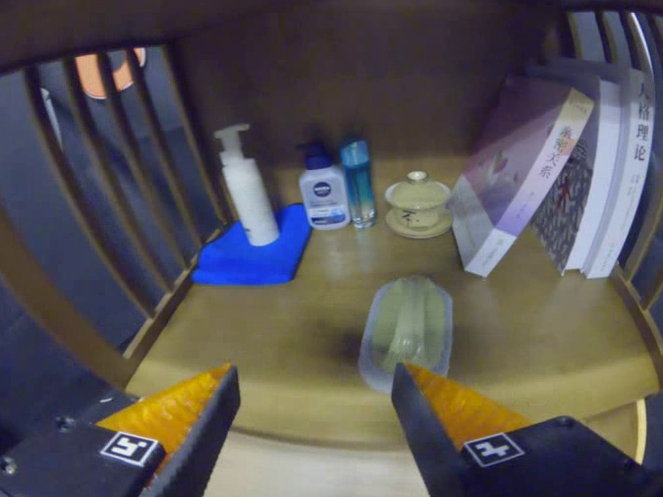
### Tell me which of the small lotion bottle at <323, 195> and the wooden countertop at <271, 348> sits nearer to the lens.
The wooden countertop.

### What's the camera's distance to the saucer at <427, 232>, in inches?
Approximately 15.0 in.

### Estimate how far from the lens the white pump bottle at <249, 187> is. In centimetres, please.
Approximately 37.1 cm.

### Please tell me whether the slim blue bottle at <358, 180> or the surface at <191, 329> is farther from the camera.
The slim blue bottle at <358, 180>.

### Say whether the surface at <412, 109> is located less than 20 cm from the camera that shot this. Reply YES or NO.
NO.

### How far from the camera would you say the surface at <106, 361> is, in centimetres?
Approximately 22.6 cm.

